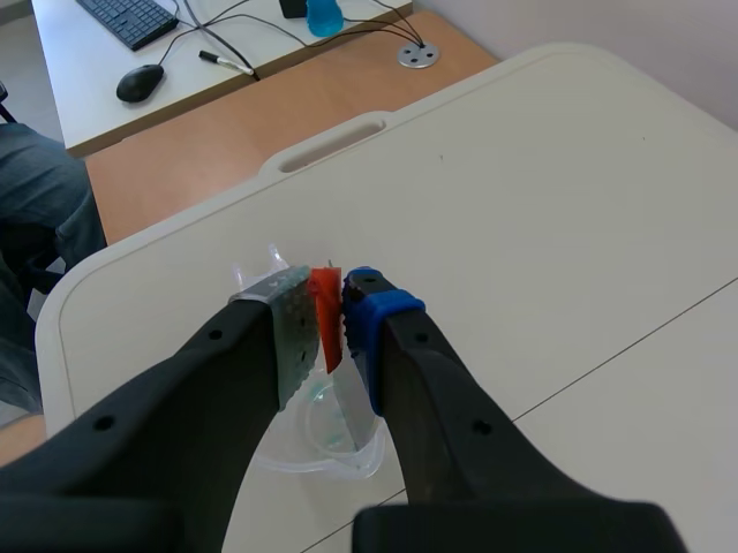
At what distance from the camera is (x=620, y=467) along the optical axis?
24.3 cm

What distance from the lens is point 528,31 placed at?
2.244 ft

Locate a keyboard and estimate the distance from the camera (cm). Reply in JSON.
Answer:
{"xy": [126, 19], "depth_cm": 94.7}

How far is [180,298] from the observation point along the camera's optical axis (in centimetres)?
33.0

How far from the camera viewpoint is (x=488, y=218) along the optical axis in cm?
33.8

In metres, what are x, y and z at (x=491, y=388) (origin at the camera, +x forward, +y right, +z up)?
(0.273, 0.071, -0.070)

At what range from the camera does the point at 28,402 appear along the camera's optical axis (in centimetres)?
107.6

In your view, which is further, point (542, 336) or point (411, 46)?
point (411, 46)

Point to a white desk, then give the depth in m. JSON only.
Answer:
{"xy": [99, 116], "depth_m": 0.803}

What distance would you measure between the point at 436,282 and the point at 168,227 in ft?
0.723

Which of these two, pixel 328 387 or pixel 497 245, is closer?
pixel 328 387

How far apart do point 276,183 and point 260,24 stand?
0.684 metres

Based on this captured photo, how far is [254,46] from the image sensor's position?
0.856 m

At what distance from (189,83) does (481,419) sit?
0.913 meters

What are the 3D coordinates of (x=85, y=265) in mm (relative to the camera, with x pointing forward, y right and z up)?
(354, -230, 7)

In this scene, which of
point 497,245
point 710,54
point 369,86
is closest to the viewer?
point 497,245

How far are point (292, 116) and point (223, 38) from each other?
11.24 inches

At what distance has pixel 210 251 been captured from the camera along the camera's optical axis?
1.145 ft

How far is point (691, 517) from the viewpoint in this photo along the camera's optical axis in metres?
0.228
